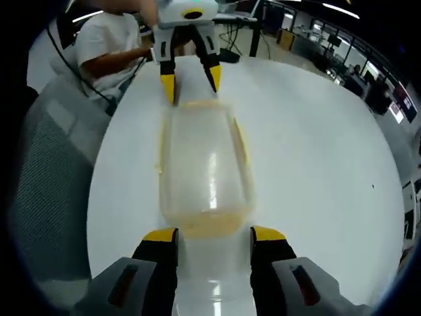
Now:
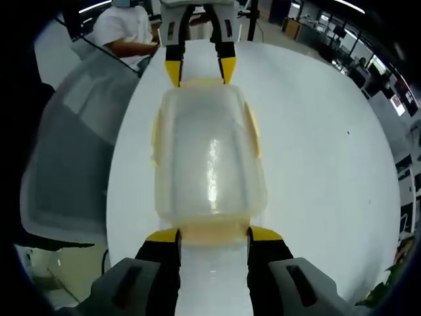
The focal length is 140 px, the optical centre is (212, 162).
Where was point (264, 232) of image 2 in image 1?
on the gripper
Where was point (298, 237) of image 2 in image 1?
out of view
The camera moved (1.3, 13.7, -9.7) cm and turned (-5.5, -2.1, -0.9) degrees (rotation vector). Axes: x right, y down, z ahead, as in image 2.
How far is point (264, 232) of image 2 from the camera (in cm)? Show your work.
Match in image 1: it moves with the camera, so can't triangulate
Depth by eye ≈ 9.3 cm
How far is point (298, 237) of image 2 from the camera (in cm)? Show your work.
Match in image 1: out of view, so can't triangulate
Depth by eye ≈ 17.1 cm
